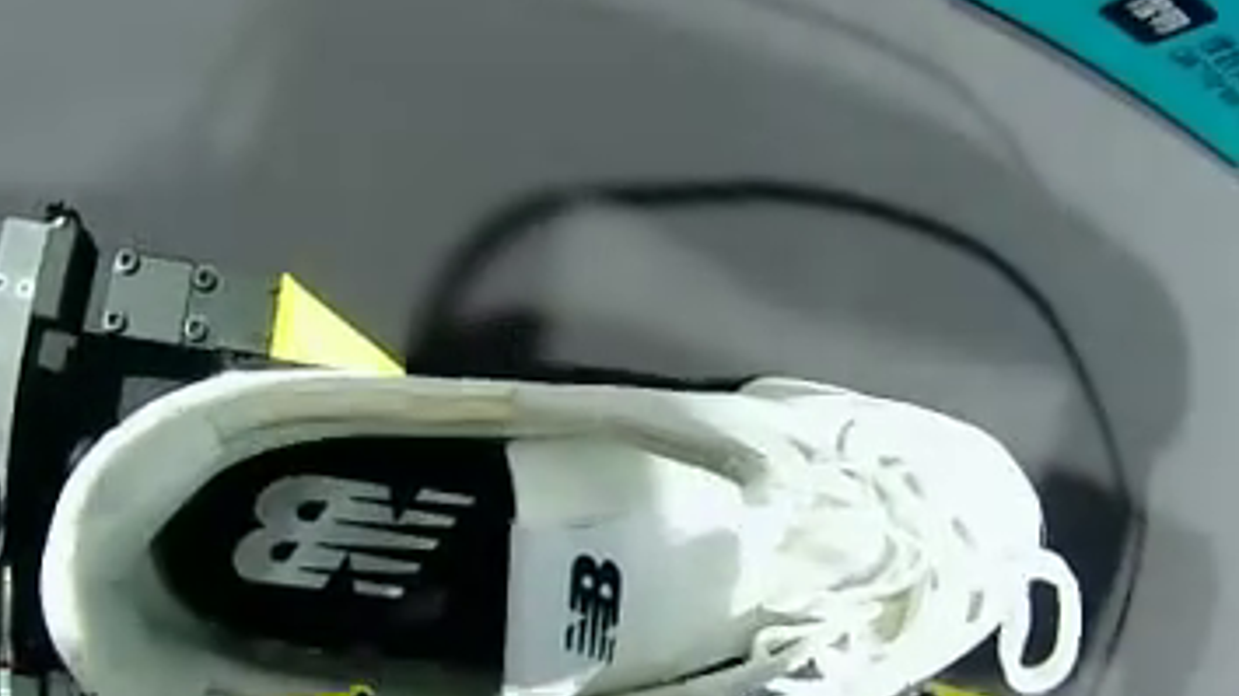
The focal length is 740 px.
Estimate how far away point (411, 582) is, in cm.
18.0
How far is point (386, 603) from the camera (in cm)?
17.8
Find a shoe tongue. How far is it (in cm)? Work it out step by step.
Position in the image: (586, 536)
Edge pixels: (624, 685), (635, 447)
Apparent size = sqrt((635 - 624)**2 + (685 - 447)**2) = 238 px
True size ~ 4.8 cm
Depth = focal length * true size / apparent size = 740 * 4.8 / 238 = 14.9 cm
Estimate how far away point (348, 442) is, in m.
0.170
